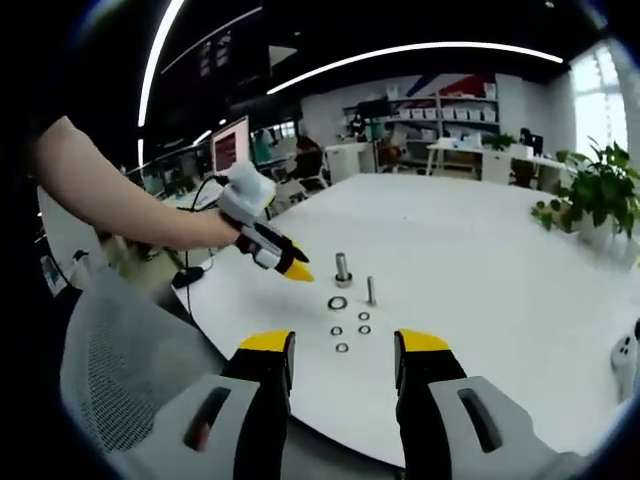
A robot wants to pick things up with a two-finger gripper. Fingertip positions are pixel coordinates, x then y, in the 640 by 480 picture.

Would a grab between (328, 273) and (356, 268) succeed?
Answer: Yes

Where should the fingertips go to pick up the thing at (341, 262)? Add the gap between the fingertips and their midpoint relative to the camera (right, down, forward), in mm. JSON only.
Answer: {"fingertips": [[328, 273], [356, 264]], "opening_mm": 57, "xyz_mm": [9, 58, 401]}

